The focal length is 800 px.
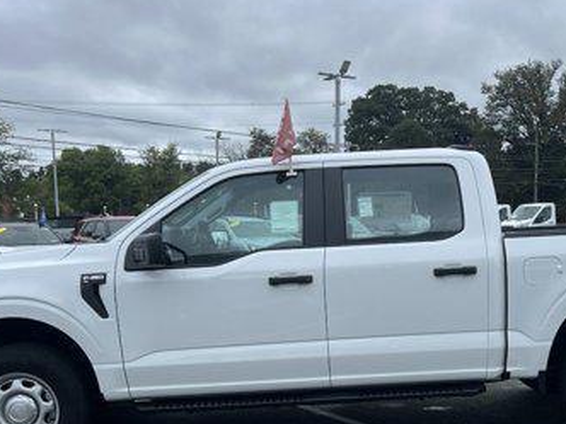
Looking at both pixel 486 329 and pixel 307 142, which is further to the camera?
pixel 307 142

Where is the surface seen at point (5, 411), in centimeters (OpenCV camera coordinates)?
(-179, 131, 539)

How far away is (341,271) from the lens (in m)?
5.12

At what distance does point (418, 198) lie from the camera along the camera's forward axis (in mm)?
5329

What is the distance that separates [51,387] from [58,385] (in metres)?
0.05

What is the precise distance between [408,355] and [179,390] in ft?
4.93

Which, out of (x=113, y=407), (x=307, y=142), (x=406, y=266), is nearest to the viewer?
(x=406, y=266)

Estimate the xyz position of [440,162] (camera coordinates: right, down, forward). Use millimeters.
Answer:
(1080, -340, 5419)

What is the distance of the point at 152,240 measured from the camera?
16.6ft

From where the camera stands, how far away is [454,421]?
6.25m

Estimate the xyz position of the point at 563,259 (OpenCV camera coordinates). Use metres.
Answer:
(1.89, 0.31, 5.19)

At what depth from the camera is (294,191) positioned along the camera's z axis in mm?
5357

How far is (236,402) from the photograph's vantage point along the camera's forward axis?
5.17 m

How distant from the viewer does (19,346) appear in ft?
17.8

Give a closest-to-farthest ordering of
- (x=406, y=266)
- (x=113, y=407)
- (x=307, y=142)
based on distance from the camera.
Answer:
(x=406, y=266), (x=113, y=407), (x=307, y=142)

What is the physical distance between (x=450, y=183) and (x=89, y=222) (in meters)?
15.8

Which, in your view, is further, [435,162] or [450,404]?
[450,404]

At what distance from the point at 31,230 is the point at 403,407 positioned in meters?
14.9

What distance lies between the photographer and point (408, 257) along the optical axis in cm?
514

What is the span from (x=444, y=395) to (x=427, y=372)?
24 centimetres

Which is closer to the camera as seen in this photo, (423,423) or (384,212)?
(384,212)

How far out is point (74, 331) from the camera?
5.27 meters

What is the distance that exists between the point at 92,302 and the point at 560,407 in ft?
12.8
